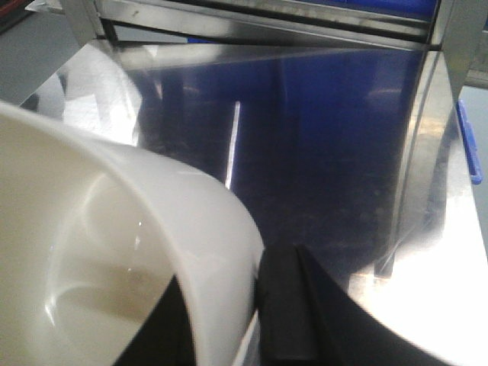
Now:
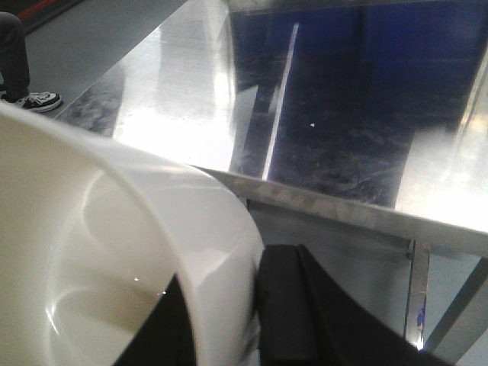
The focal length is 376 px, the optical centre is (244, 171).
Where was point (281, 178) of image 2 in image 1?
hidden
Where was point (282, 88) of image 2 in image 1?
hidden
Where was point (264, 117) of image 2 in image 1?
hidden
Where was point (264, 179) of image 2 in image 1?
hidden
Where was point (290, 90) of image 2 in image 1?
hidden
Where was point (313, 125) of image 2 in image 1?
hidden
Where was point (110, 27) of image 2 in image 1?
[36, 59]
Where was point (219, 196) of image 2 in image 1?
moved
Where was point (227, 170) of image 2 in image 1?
hidden
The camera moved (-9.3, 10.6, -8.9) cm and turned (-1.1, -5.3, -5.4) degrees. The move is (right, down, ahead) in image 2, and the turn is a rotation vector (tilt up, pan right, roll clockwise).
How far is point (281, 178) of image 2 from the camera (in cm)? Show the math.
Same point in image 1: hidden, so can't triangulate
Depth by eye ≈ 37.6 cm
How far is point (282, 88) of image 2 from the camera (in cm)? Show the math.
Same point in image 1: hidden, so can't triangulate
Depth by eye ≈ 49.4 cm
